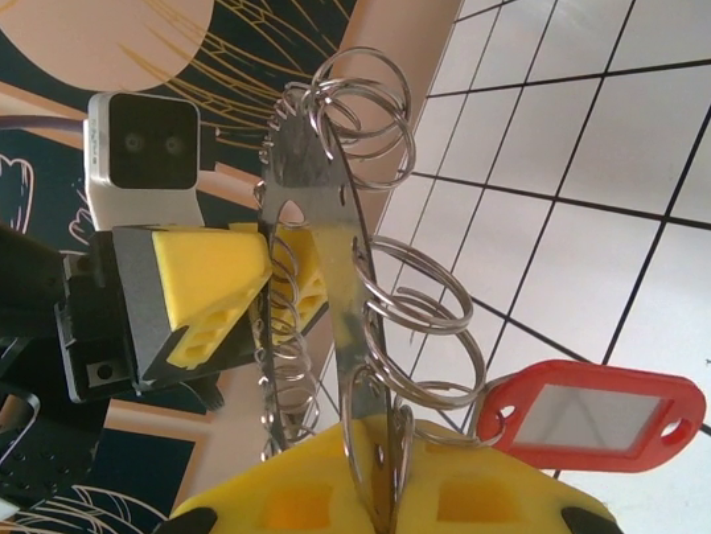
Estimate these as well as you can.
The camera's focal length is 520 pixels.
**Question:** The surface at (316, 111) — depth, in meters? Tell me briefly.
**Answer:** It's about 0.110m away.

**Question:** Is the surface at (83, 440) less than 0.2m from the camera? Return a boolean.
**Answer:** False

**Question:** Can you tell how far the surface at (163, 38) is from the camera, in meters? Tell me briefly.
**Answer:** Roughly 0.639m from the viewpoint.

**Question:** For this image, determine the depth of the surface at (225, 175). In meters, please. Tell me briefly.
**Answer:** I'd estimate 0.695m.

**Question:** Figure out the depth difference between the surface at (61, 128) and the closer surface at (583, 305)
In meters, please. Tell me briefly.
**Answer:** I'd say 0.285m.

**Question:** How far is the surface at (208, 114) from where the picture was taken, in meters? Tell me briefly.
**Answer:** It's 0.672m away.

**Question:** what is distance between the surface at (208, 114) and the surface at (583, 305)
In meters, please. Tell me briefly.
**Answer:** About 0.523m, straight-line.

**Question:** What's the distance between the surface at (163, 38) and the surface at (225, 175), in meters? Tell me briefly.
**Answer:** They're about 0.178m apart.

